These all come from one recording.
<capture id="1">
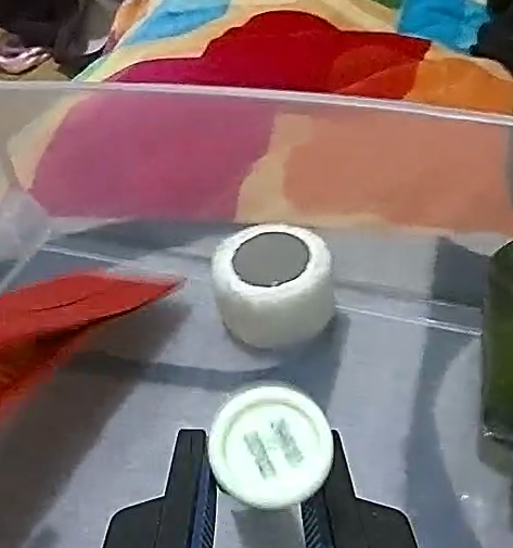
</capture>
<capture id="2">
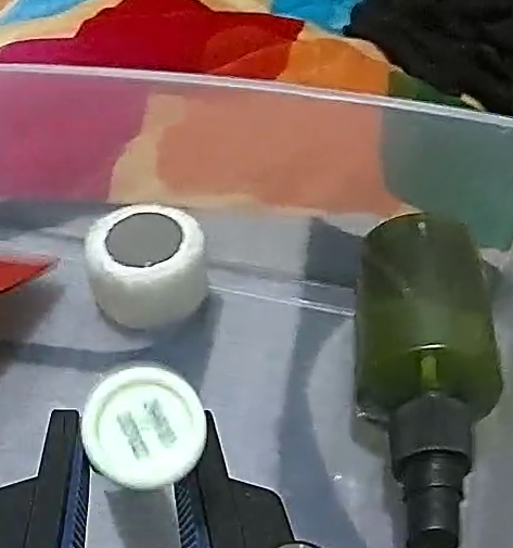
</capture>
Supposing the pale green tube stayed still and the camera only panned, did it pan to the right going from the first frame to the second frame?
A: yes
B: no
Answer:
A
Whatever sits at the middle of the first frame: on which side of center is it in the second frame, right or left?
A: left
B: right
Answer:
A
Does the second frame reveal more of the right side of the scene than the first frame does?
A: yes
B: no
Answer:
A
